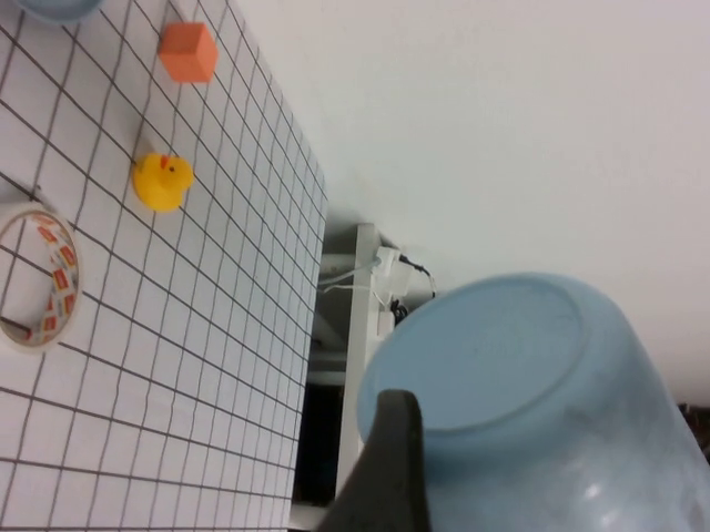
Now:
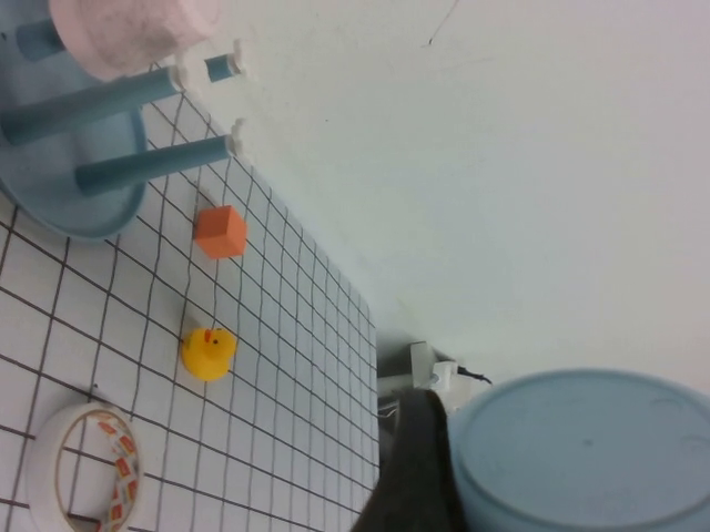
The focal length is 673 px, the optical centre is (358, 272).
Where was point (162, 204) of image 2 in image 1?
[128, 3]
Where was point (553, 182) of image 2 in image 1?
[542, 71]
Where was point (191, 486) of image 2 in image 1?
[129, 314]
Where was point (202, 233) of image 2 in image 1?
[168, 48]
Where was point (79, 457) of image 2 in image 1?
[14, 258]
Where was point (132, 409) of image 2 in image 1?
[75, 222]
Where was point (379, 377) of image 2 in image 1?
[324, 252]
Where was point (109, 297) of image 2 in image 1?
[61, 94]
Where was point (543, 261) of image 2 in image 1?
[510, 157]
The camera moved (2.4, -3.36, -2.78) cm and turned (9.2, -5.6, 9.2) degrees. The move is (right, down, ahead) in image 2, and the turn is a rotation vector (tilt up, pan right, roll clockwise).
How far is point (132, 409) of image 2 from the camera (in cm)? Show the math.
Match in image 1: (75, 222)
Lens distortion: small
With the camera's turn undone = (75, 222) rotated by (-9.2, 5.6, -9.2) degrees = (152, 369)
Parallax in y = 369 - 409 = -40 px
Pixels from centre = 369 - 272 = 97 px
Depth = (focal length · move down - pixels from centre · move ahead) / parallax = (673 · (-3.36) - 97 · (-2.78)) / (-40) = (-2261.28 - (-269.66)) / (-40) = -1991.62 / (-40) = 49.8 cm
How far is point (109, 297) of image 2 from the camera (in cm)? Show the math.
Match in image 1: (61, 94)
Lens distortion: small
With the camera's turn undone = (61, 94) rotated by (-9.2, 5.6, -9.2) degrees = (128, 251)
Parallax in y = 251 - 297 = -46 px
Pixels from centre = 251 - 272 = -21 px
Depth = (focal length · move down - pixels from centre · move ahead) / parallax = (673 · (-3.36) - (-21) · (-2.78)) / (-46) = (-2261.28 - 58.38) / (-46) = -2319.66 / (-46) = 50.4 cm
